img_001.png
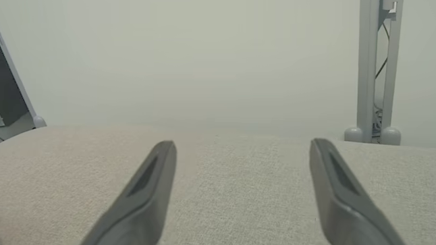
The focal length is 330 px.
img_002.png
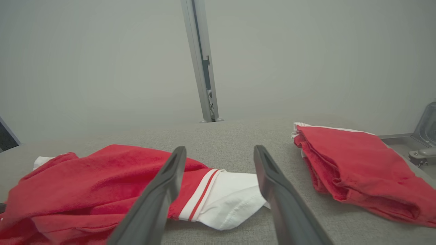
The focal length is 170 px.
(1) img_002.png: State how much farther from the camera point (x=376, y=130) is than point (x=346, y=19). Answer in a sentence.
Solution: Point (x=376, y=130) sits 0.214 meters further back.
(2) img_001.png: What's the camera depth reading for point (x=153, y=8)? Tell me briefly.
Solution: Somewhere near 0.778 meters.
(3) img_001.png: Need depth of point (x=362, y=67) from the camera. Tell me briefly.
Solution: Maybe 0.665 meters.
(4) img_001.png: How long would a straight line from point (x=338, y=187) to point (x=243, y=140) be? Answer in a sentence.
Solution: They're about 0.428 meters apart.
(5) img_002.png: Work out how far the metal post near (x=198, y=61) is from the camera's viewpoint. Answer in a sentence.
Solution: Its depth is about 0.650 meters.
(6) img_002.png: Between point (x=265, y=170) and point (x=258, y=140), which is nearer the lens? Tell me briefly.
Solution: point (x=265, y=170)
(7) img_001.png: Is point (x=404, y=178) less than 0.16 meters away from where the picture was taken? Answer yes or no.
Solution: No.
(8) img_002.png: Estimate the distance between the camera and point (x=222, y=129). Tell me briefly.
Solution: Around 0.413 meters.
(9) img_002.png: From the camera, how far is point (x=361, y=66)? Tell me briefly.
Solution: 0.626 meters or so.
